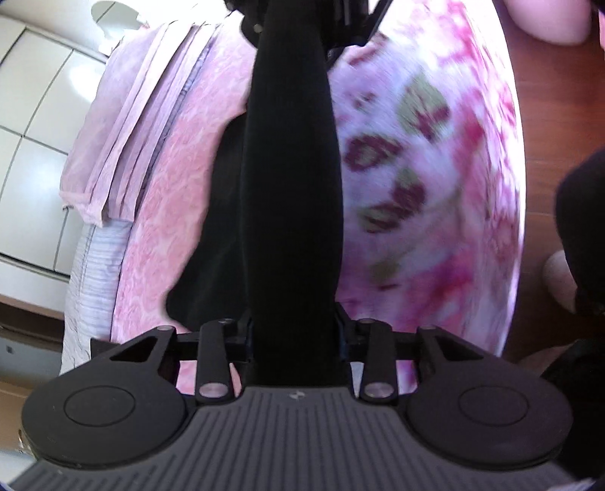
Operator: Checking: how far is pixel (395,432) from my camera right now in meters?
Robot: 0.048m
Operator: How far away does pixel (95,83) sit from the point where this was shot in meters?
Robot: 1.290m
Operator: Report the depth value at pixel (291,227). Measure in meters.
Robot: 0.106m
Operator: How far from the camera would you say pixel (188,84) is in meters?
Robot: 0.741m
